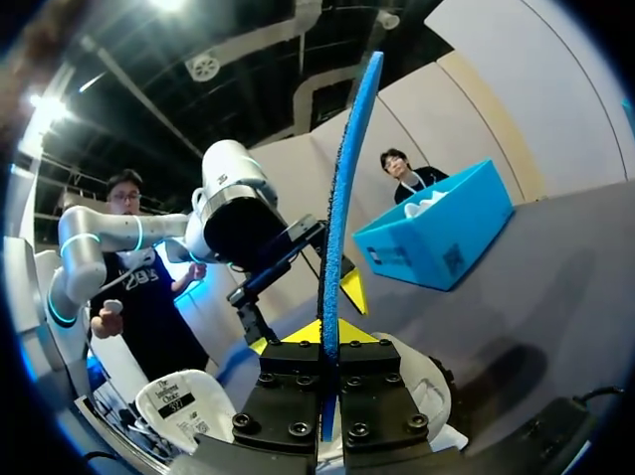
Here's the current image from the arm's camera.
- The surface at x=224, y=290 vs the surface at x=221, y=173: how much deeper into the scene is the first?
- ~154.3 cm.
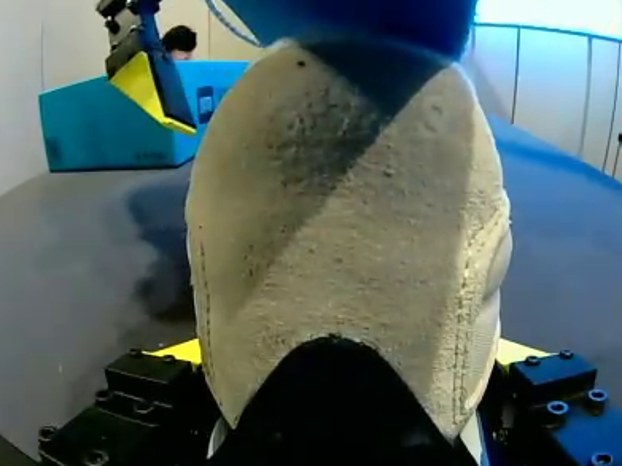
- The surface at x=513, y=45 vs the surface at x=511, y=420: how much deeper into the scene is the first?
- ~150.1 cm.
